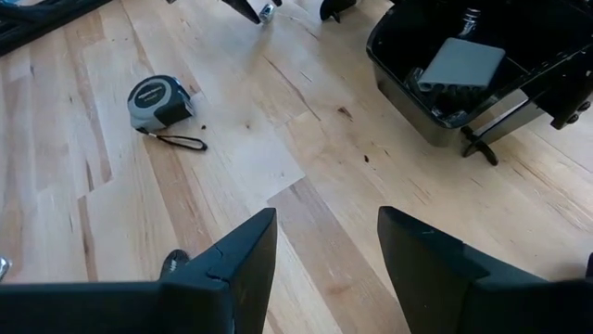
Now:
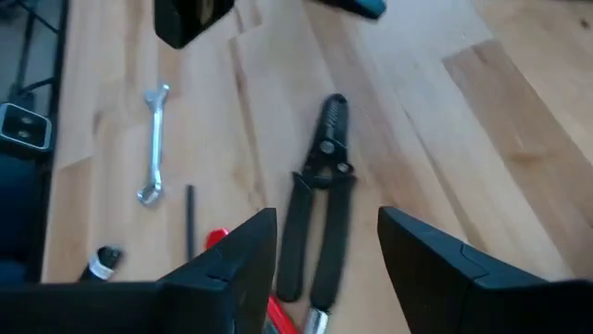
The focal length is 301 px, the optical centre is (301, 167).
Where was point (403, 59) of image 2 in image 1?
[235, 204]
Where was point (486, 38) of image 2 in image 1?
[299, 176]
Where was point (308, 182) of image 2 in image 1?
out of view
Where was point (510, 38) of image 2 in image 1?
[316, 174]
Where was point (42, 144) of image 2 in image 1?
out of view
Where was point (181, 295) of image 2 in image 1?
on the gripper
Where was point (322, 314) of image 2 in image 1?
out of view
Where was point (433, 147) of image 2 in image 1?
hidden
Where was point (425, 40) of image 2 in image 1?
[252, 182]
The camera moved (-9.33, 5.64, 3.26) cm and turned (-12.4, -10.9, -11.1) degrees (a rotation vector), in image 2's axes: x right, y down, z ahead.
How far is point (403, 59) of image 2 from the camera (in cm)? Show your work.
Match in image 1: (235, 204)
Lens distortion: small
With the camera's turn undone = (235, 204) rotated by (12.4, 10.9, 11.1) degrees = (294, 131)
Shift in x = 294 - 403 = -109 px
Pixels from centre = 294 - 301 = -7 px
Depth = (focal length * move right - pixels from centre * move ahead) / shift = (301 * (-9.33) - (-7) * 3.26) / (-109) = (-2808.33 - (-22.82)) / (-109) = -2785.51 / (-109) = 25.6 cm
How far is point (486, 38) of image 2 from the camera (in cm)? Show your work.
Match in image 1: (299, 176)
Lens distortion: small
With the camera's turn undone = (299, 176) rotated by (12.4, 10.9, 11.1) degrees = (362, 115)
Shift in x = 362 - 486 = -124 px
Pixels from centre = 362 - 301 = 61 px
Depth = (focal length * move right - pixels from centre * move ahead) / shift = (301 * (-9.33) - 61 * 3.26) / (-124) = (-2808.33 - 198.86) / (-124) = -3007.19 / (-124) = 24.3 cm
